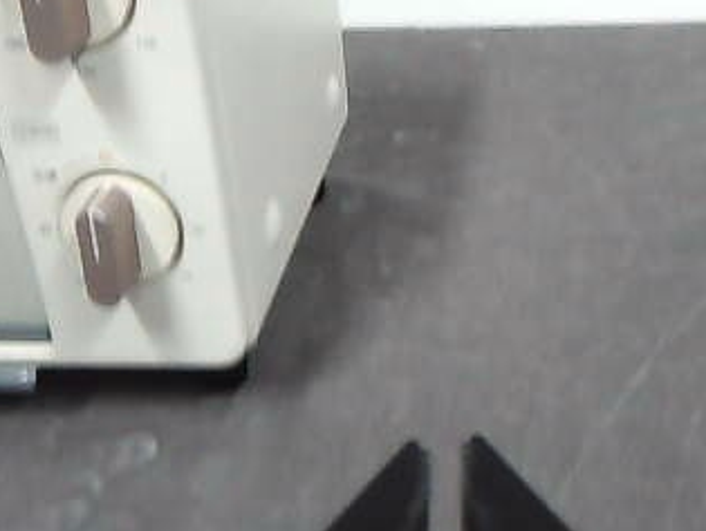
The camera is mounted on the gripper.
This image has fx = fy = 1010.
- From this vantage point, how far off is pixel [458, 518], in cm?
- 30.2 centimetres
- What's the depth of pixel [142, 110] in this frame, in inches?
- 11.4 inches
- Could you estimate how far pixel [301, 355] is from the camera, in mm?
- 381 millimetres
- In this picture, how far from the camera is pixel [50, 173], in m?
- 0.306 metres
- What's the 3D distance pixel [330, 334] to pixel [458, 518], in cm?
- 10.8 centimetres
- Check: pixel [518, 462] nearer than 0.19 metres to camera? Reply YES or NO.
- NO
